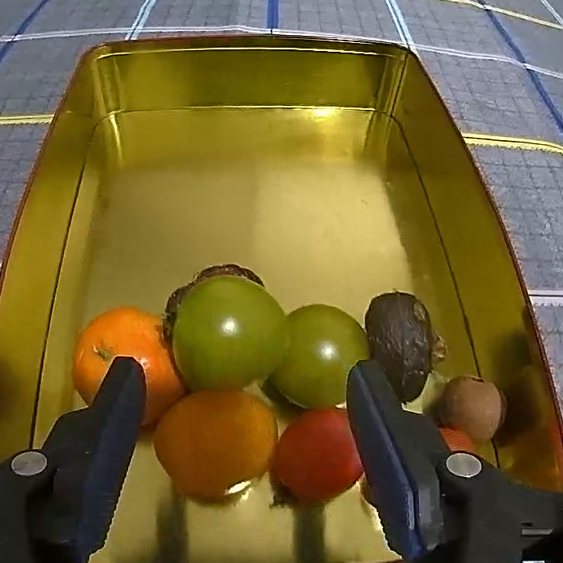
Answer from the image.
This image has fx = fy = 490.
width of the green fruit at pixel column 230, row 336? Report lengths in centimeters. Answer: 3.5 centimetres.
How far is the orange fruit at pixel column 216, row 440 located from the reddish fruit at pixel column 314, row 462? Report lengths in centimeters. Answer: 3.0 centimetres.
